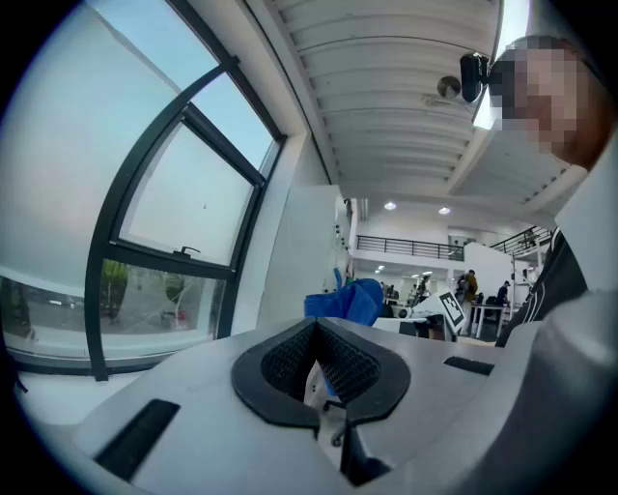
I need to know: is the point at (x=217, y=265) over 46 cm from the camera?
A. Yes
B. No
A.
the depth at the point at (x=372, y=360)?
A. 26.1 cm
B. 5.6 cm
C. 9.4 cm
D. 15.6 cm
B.
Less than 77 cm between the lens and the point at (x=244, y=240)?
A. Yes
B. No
B.
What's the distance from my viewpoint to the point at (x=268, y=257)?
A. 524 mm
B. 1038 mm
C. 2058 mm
B.
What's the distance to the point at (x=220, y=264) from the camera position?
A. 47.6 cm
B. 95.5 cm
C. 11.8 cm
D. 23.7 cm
B.
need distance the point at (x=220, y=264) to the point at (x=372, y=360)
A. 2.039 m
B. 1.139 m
B.
